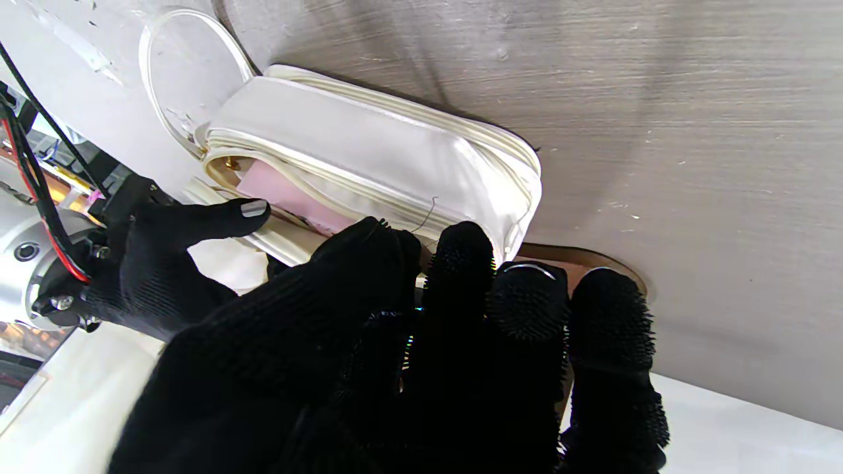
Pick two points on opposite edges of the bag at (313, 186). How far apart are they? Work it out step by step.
True size ~ 13.0 cm
Endpoints: (284, 262), (352, 86)
Apparent size = sqrt((352 - 284)**2 + (262 - 86)**2) = 189 px
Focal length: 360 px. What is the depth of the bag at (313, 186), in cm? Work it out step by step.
Depth = focal length * true size / apparent size = 360 * 13.0 / 189 = 24.8 cm
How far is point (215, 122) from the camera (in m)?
0.26
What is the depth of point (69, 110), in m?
0.67
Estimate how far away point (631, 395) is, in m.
0.09
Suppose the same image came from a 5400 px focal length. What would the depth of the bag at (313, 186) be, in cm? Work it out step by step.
Depth = focal length * true size / apparent size = 5400 * 13.0 / 189 = 371.4 cm
